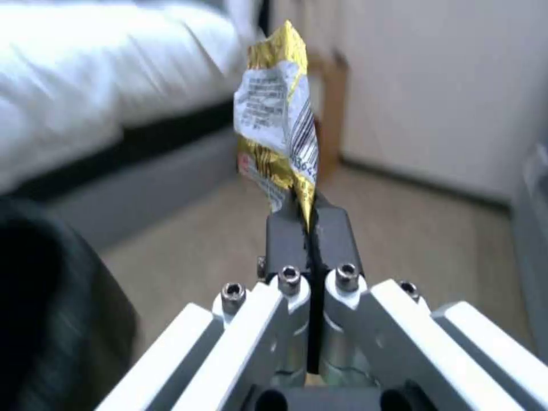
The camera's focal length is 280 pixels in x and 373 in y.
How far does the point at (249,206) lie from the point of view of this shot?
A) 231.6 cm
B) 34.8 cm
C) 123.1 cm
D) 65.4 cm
C

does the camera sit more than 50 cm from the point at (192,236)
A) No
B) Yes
B

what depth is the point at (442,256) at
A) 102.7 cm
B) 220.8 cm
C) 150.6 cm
A

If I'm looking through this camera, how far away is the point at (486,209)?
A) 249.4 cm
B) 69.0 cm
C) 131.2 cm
C

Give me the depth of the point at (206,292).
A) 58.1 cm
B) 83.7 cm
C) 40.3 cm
B

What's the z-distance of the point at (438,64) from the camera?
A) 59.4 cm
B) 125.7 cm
B

